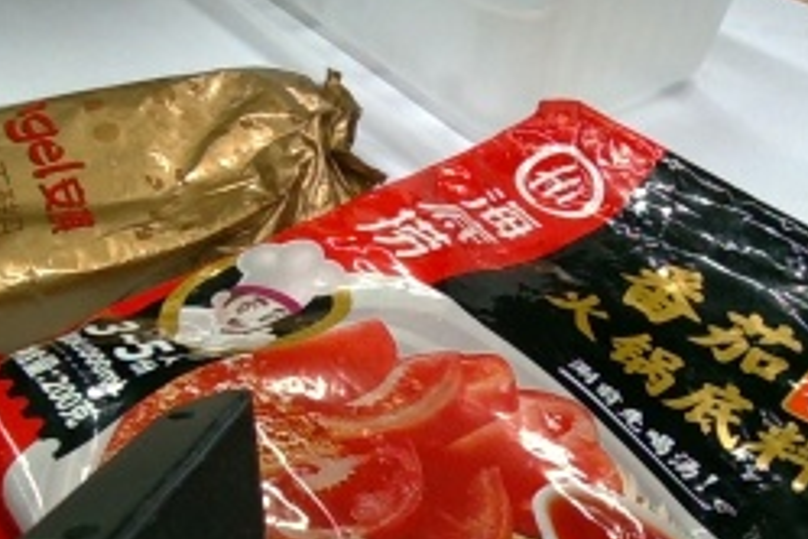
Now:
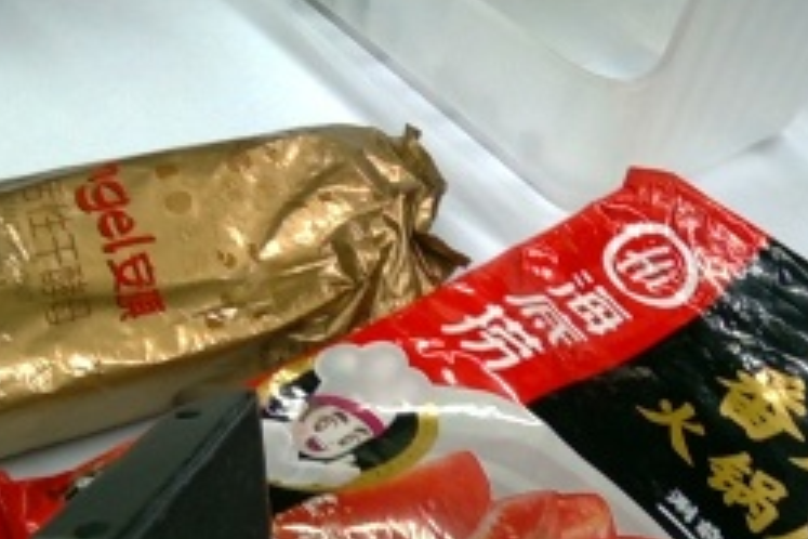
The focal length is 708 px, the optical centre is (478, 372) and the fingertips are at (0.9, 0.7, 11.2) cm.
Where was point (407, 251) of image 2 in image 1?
[325, 167]
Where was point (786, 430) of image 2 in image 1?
[685, 314]
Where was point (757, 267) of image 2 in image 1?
[656, 178]
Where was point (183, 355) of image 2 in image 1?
[114, 264]
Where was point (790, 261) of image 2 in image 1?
[685, 170]
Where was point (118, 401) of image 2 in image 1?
[53, 308]
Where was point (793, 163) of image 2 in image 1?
[704, 104]
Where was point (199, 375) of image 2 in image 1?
[130, 280]
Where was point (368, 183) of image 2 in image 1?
[286, 109]
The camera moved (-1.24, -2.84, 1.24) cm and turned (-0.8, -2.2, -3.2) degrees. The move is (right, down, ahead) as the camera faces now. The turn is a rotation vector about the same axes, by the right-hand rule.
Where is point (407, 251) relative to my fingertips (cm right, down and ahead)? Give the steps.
Same point in image 1: (325, 167)
Lens distortion: small
With the camera's turn undone = (325, 167) rotated by (0.8, 2.2, 3.2) degrees = (365, 150)
Disparity in y = 150 − 251 = -101 px
Pixels from centre = 150 − 372 = -222 px
Depth = (focal length × move down − pixels from centre × move ahead) ÷ disparity = (708 × (-2.84) − (-222) × 1.24) ÷ (-101) = (-2010.72 − (-275.28)) ÷ (-101) = -1735.44 ÷ (-101) = 17.2 cm
Right of the camera = (x − centre x) × depth ÷ focal length = (407 − 478) × 17.2 ÷ 708 = -1.7 cm
Down from the camera = (y − centre y) × depth ÷ focal length = (251 − 372) × 17.2 ÷ 708 = -2.9 cm
From the fingertips = (right, down, depth) − fingertips = (-1.7, -2.9, 17.2) − (0.9, 0.7, 11.2) = (-2.6, -3.6, 6.0) cm
If I closed now, would that point be between the fingertips? no
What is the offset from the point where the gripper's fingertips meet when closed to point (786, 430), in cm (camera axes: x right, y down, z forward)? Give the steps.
Same point in image 1: (685, 314)
Lens distortion: small
With the camera's turn undone = (685, 314) rotated by (0.8, 2.2, 3.2) degrees = (718, 316)
Disparity in y = 316 − 430 = -114 px
Pixels from centre = 316 − 372 = -56 px
Depth = (focal length × move down − pixels from centre × move ahead) ÷ disparity = (708 × (-2.84) − (-56) × 1.24) ÷ (-114) = (-2010.72 − (-69.44)) ÷ (-114) = -1941.28 ÷ (-114) = 17.0 cm
Right of the camera = (x − centre x) × depth ÷ focal length = (786 − 478) × 17.0 ÷ 708 = 7.4 cm
Down from the camera = (y − centre y) × depth ÷ focal length = (430 − 372) × 17.0 ÷ 708 = 1.4 cm
From the fingertips = (right, down, depth) − fingertips = (7.4, 1.4, 17.0) − (0.9, 0.7, 11.2) = (6.5, 0.7, 5.8) cm
If I closed now, would that point be between the fingertips? no
